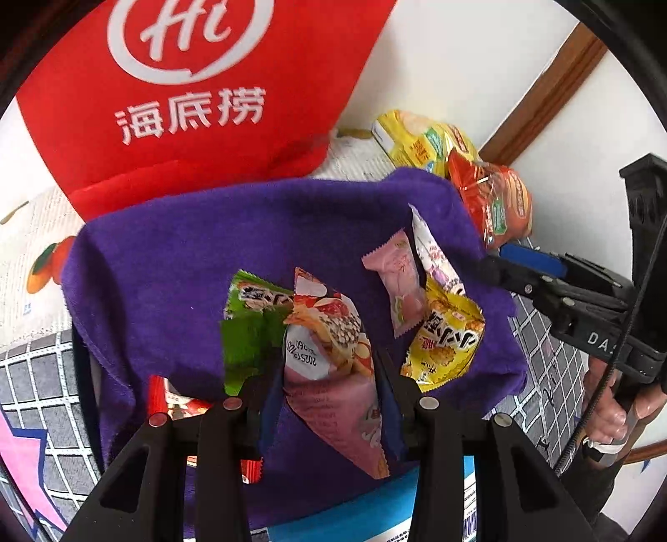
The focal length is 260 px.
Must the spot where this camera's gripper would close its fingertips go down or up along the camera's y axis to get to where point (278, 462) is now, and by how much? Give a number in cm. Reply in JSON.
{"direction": "down", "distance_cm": 7.3}

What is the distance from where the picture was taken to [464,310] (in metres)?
0.15

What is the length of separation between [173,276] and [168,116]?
4.16 inches

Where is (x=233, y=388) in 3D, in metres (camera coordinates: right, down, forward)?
(-0.043, 0.044, 0.104)

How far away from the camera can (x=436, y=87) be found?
26.3 cm

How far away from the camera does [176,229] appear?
14.8 cm

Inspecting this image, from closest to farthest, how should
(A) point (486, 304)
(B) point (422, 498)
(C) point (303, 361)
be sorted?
(B) point (422, 498), (C) point (303, 361), (A) point (486, 304)

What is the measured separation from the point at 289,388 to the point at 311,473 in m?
0.08

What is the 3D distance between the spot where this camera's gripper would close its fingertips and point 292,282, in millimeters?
66

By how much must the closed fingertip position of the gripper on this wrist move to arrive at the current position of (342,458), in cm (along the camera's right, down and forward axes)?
(0.9, 7.7, 1.2)

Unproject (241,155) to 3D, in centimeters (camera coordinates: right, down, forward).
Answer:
(-6.3, -9.6, 15.9)

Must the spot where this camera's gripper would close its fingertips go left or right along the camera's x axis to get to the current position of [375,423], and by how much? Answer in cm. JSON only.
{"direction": "right", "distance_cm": 2.1}

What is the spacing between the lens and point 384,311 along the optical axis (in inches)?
7.57

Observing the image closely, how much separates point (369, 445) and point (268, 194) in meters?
0.17

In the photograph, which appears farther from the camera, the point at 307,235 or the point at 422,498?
the point at 307,235

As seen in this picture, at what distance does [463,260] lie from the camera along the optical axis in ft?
0.70

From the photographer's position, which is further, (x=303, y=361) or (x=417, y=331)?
(x=417, y=331)

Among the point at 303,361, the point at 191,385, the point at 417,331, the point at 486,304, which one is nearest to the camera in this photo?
the point at 303,361

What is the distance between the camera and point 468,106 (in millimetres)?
309

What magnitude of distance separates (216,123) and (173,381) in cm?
16.4

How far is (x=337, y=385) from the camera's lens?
9.7cm

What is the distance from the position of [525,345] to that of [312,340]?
27.8 cm

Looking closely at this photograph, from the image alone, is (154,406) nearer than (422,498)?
No

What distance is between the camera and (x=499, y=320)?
19.6 cm

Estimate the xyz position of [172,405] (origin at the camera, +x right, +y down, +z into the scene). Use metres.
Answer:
(-0.084, 0.062, 0.109)

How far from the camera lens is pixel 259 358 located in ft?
0.35

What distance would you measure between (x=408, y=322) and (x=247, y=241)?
0.13 meters
